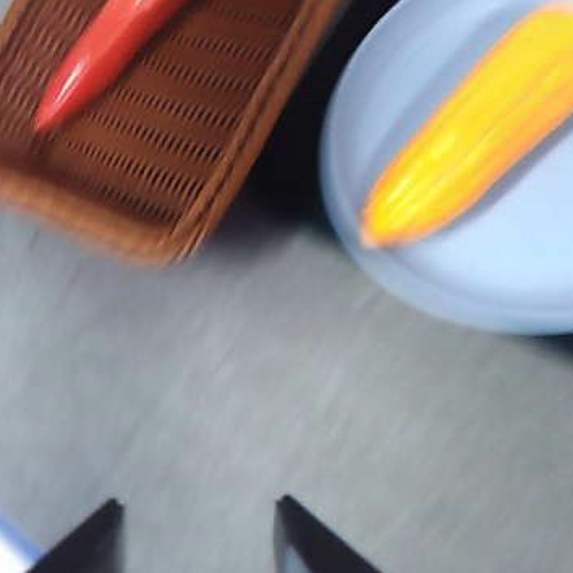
the long red vegetable at (110, 33) L/R: Left
